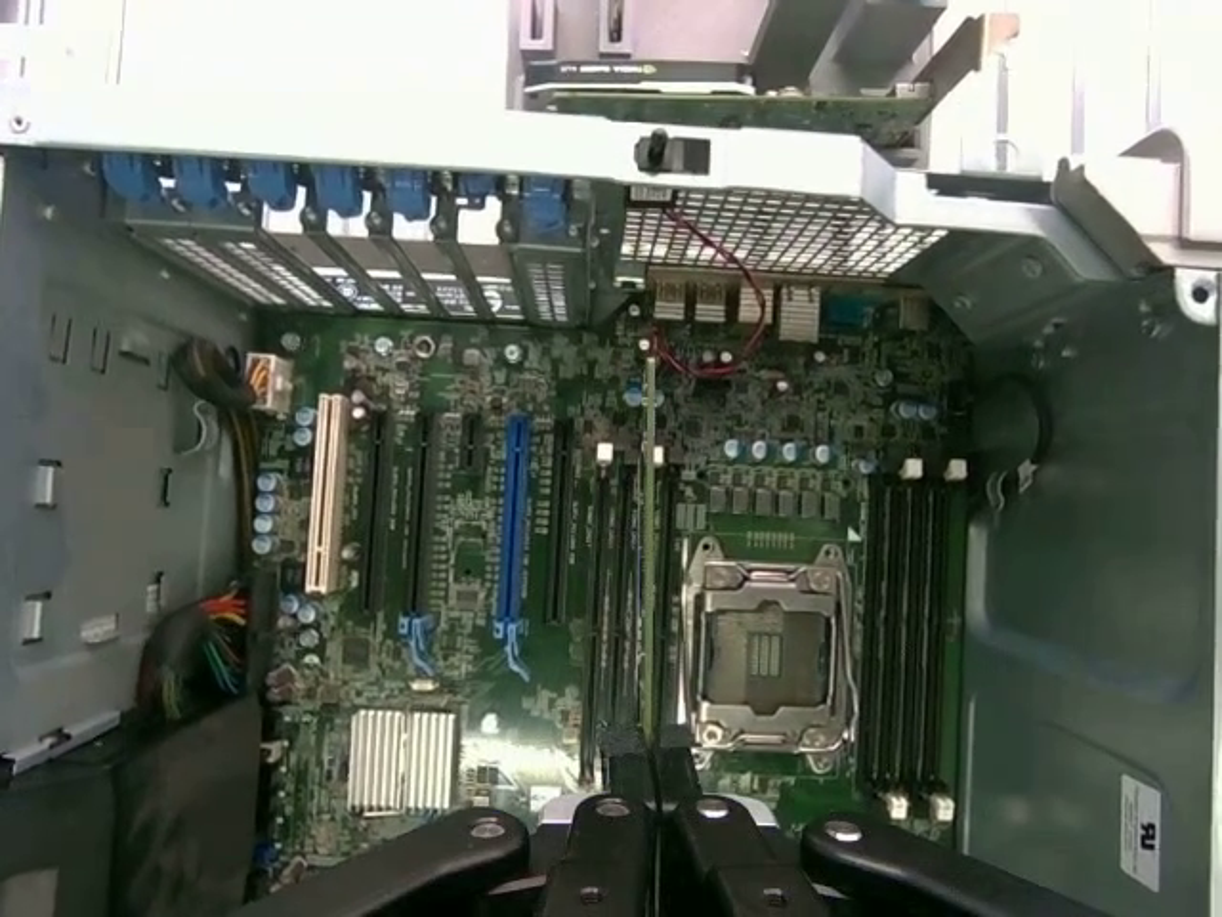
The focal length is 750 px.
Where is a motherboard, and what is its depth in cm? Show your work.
Pixel: (541, 539)
Edges: (281, 599), (956, 565)
Apparent size = sqrt((956 - 281)^2 + (599 - 565)^2) = 676 px
Actual size ≈ 30.3 cm
Depth = focal length * actual size / apparent size = 750 * 30.3 / 676 = 33.6 cm
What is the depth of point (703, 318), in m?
0.329
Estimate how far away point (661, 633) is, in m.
0.337
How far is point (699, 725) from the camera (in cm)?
33.2
